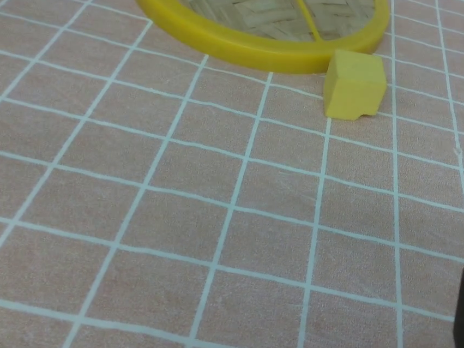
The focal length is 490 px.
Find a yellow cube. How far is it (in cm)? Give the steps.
Location: (355, 78)
Edges: (349, 119), (360, 53)
Size in the image = sqrt((360 - 349)^2 + (119 - 53)^2) = 67 px
Physical size ≈ 4.6 cm
Distance = focal length * physical size / size in the image = 490 * 4.6 / 67 = 33.6 cm
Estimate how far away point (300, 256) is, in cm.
25.7
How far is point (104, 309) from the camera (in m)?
0.213
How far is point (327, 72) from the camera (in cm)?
34.8
